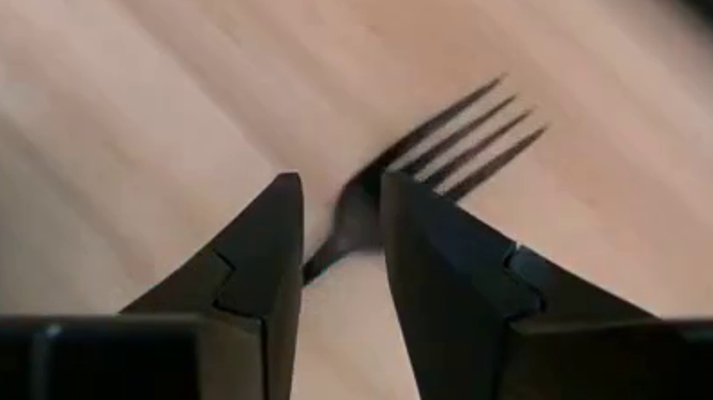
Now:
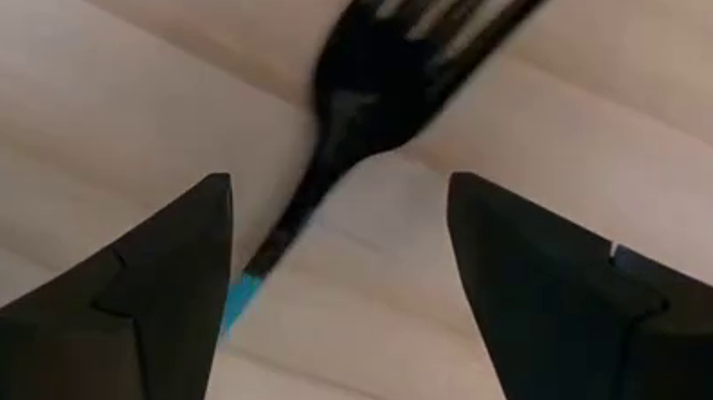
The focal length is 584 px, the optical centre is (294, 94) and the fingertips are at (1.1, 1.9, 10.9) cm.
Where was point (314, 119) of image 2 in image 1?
[334, 219]
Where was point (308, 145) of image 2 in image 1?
[328, 229]
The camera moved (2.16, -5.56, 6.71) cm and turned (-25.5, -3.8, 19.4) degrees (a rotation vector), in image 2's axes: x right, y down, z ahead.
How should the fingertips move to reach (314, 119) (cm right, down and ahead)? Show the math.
Match in image 1: (334, 219)
Lens distortion: small
With the camera's turn undone = (334, 219) rotated by (25.5, 3.8, -19.4) degrees = (369, -68)
Parallax in y = -68 - 119 = -187 px
Pixels from centre = -68 - 94 = -162 px
Depth = (focal length × move down - pixels from centre × move ahead) / parallax = (584 × (-5.56) - (-162) × 6.71) / (-187) = (-3247.04 - (-1087.02)) / (-187) = -2160.02 / (-187) = 11.6 cm
Right of the camera = (x - centre x) × depth / focal length = (314 - 294) × 11.6 / 584 = 0.4 cm
Down from the camera = (y - centre y) × depth / focal length = (119 - 94) × 11.6 / 584 = 0.5 cm
Offset = (right, down, depth) - fingertips = (0.4, 0.5, 11.6) - (1.1, 1.9, 10.9) = (-0.7, -1.4, 0.7) cm
Would the fingertips close on that exact spot? maybe
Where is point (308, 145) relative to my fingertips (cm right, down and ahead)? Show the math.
Match in image 1: (328, 229)
Lens distortion: small
With the camera's turn undone = (328, 229) rotated by (25.5, 3.8, -19.4) degrees = (366, -56)
Parallax in y = -56 - 145 = -201 px
Pixels from centre = -56 - 94 = -150 px
Depth = (focal length × move down - pixels from centre × move ahead) / parallax = (584 × (-5.56) - (-150) × 6.71) / (-201) = (-3247.04 - (-1006.5)) / (-201) = -2240.54 / (-201) = 11.1 cm
Right of the camera = (x - centre x) × depth / focal length = (308 - 294) × 11.1 / 584 = 0.3 cm
Down from the camera = (y - centre y) × depth / focal length = (145 - 94) × 11.1 / 584 = 1.0 cm
Offset = (right, down, depth) - fingertips = (0.3, 1.0, 11.1) - (1.1, 1.9, 10.9) = (-0.8, -0.9, 0.2) cm
Would the fingertips close on that exact spot? yes
